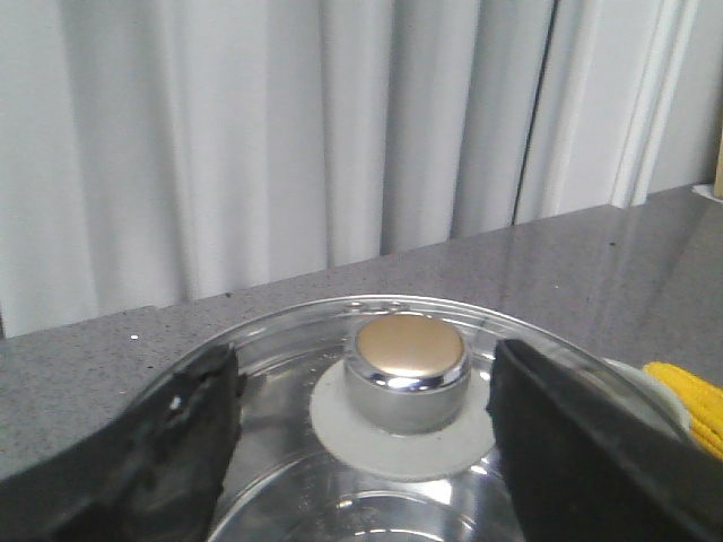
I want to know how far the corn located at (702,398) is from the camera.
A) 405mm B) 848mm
A
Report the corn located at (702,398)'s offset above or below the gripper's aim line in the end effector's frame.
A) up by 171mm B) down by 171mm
B
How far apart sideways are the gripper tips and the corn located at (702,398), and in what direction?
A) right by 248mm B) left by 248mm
A
